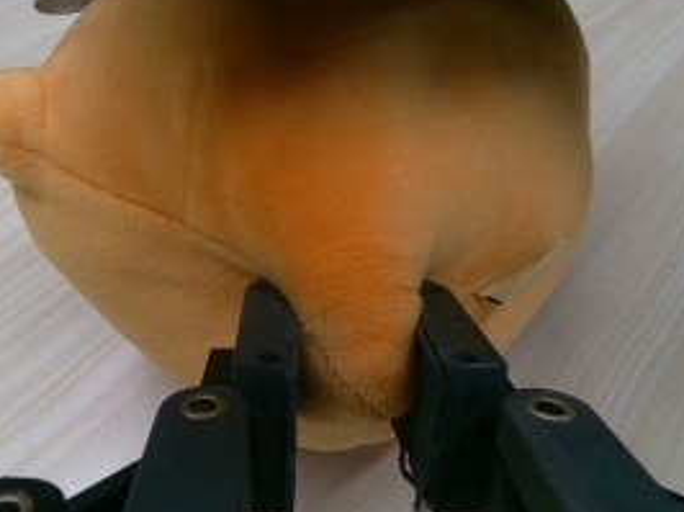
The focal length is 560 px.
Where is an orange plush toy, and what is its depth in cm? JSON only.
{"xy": [317, 137], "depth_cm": 9.5}
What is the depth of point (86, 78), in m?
0.09
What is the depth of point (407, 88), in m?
0.09
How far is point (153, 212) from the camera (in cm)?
9.2
